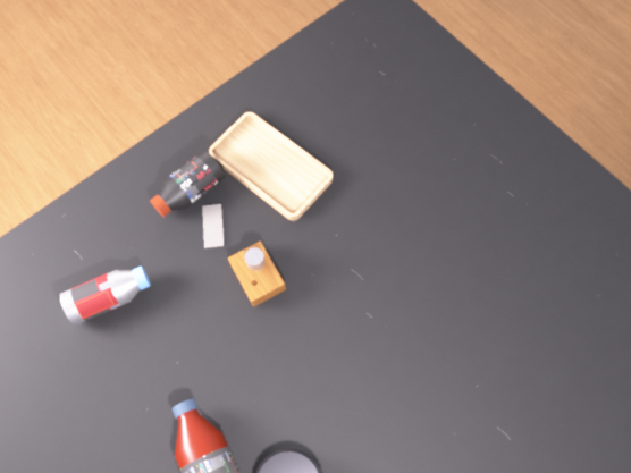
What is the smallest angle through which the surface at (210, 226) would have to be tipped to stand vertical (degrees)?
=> 90
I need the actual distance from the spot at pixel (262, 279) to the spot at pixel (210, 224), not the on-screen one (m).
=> 0.125
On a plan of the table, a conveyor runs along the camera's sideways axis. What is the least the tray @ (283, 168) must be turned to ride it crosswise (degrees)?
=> 49
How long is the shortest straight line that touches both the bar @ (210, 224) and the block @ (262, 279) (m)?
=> 0.029
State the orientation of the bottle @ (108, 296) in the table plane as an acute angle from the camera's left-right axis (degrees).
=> 25
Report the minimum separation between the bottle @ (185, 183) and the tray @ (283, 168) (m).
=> 0.008
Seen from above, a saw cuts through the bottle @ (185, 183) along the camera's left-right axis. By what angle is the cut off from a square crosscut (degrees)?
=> 49
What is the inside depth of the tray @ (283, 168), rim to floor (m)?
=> 0.010
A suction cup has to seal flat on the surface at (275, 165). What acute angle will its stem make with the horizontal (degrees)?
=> 90
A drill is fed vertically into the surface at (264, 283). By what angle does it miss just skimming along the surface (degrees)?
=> 90
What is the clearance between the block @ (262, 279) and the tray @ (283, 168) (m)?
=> 0.058
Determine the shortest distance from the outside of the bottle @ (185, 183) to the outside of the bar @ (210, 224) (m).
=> 0.012
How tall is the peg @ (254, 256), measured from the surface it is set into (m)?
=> 0.022
